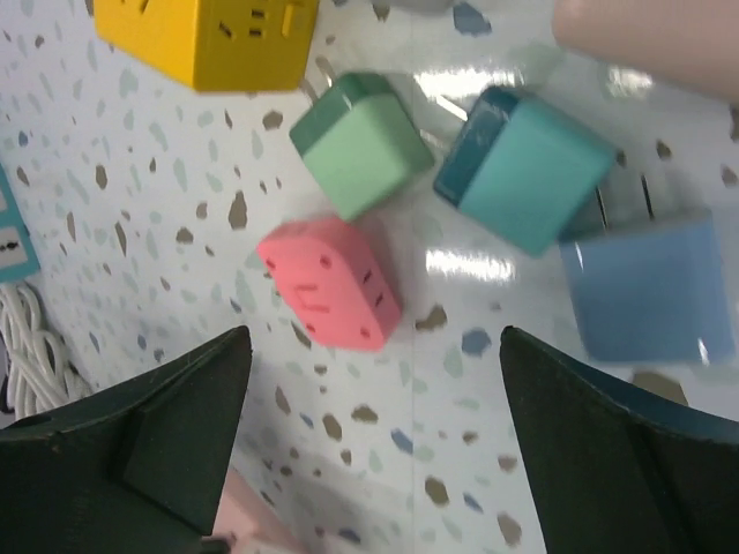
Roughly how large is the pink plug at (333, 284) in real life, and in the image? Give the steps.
True size ≈ 6.8 cm
Opposite edges: (300, 220), (368, 351)
Size in pixels = √((368 − 300)² + (351 − 220)²) = 148 px
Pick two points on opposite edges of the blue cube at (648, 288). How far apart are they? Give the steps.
True size ≈ 4.2 cm
Opposite edges: (635, 227), (665, 361)
Size in pixels = √((665 − 635)² + (361 − 227)²) = 137 px
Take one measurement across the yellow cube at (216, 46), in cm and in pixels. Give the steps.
True size ≈ 7.4 cm
Opposite edges: (116, 46), (310, 46)
Size in pixels = 310 − 116 = 194 px
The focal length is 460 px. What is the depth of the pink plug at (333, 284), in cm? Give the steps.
Distance = focal length × true size ÷ size in pixels = 460 × 6.8 ÷ 148 = 21.1 cm
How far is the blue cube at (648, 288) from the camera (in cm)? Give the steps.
Distance = focal length × true size ÷ size in pixels = 460 × 4.2 ÷ 137 = 14.1 cm
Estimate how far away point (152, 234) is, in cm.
30.9
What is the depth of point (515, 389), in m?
0.132
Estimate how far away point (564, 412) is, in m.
0.097
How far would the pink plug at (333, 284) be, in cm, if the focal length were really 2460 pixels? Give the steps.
Distance = focal length × true size ÷ size in pixels = 2460 × 6.8 ÷ 148 = 113.0 cm
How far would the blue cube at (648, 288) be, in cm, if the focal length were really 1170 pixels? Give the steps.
Distance = focal length × true size ÷ size in pixels = 1170 × 4.2 ÷ 137 = 35.9 cm
